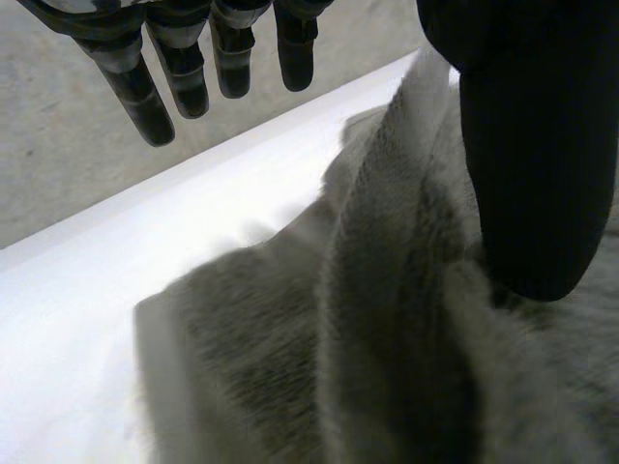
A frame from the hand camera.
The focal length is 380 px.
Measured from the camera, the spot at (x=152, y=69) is 564 mm away.
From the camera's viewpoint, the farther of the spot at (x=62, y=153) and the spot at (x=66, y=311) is the spot at (x=62, y=153).
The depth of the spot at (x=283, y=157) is 409 mm.
